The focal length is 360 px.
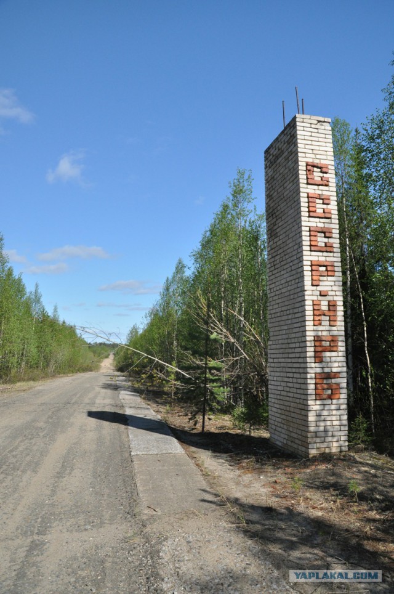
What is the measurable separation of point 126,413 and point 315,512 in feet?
27.2

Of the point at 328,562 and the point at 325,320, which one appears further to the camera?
the point at 325,320

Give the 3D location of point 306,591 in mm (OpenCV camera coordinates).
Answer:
(784, 2097, 2545)

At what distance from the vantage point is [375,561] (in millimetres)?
2889

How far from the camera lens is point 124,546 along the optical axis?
3213mm

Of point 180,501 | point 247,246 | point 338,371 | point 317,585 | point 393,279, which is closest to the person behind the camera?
point 317,585

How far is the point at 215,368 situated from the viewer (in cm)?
946

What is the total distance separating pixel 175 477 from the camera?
5.04 meters

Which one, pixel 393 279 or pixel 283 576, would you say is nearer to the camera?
pixel 283 576

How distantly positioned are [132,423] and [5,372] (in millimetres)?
22598

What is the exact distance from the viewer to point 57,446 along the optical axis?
273 inches

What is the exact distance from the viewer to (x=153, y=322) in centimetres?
3044

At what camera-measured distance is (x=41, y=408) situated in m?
11.8

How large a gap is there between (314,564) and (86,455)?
4.63 meters

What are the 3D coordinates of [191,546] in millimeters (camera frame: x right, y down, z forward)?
(-52, 2201, 3146)

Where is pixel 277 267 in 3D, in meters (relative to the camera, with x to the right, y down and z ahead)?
(1.44, -0.53, 6.36)

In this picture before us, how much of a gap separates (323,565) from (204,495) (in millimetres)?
1843

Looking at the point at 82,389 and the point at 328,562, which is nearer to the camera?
the point at 328,562

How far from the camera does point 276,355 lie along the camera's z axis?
20.6ft

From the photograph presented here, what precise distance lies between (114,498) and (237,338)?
1215 centimetres

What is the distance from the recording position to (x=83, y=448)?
6.83 m

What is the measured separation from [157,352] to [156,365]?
6755mm

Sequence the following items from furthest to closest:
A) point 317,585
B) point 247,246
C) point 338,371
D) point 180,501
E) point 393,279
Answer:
point 247,246
point 393,279
point 338,371
point 180,501
point 317,585
